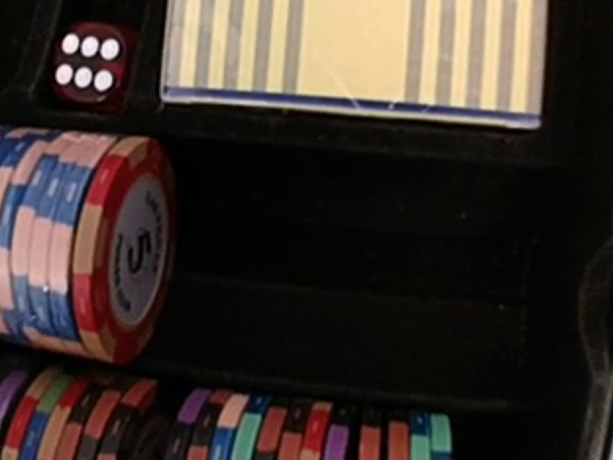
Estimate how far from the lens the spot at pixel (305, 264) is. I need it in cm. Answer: 13 cm
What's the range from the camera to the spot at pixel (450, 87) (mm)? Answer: 105 mm
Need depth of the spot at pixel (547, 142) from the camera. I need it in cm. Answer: 10 cm
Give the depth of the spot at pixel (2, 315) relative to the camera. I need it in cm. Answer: 10 cm
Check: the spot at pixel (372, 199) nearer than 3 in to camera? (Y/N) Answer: N
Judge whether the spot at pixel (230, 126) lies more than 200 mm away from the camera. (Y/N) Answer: N
